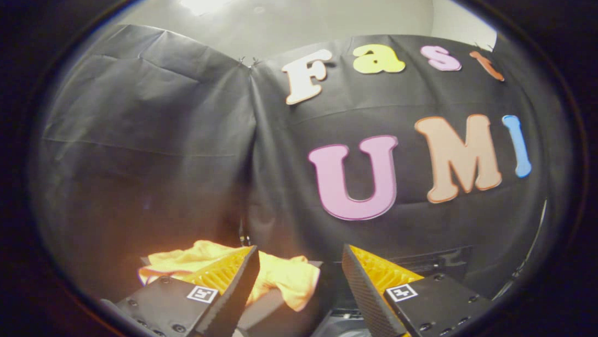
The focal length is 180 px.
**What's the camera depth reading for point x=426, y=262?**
0.370 metres

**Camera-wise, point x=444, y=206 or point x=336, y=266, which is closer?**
Point x=444, y=206

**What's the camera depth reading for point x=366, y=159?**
0.511 metres

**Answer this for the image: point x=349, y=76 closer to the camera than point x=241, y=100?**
Yes

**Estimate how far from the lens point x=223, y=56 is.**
0.682 metres

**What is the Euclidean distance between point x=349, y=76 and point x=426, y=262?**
0.790 metres

